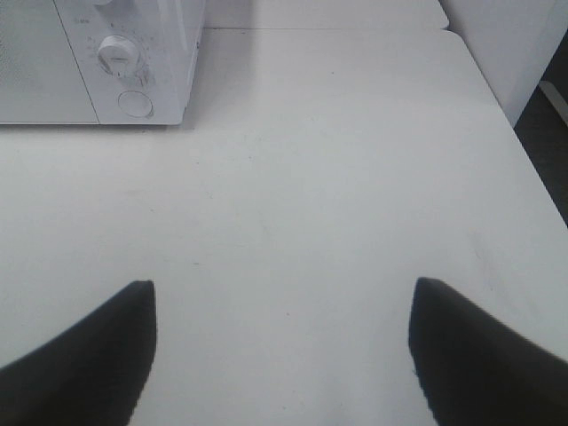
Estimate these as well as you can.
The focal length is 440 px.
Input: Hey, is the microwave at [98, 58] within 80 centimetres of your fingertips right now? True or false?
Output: true
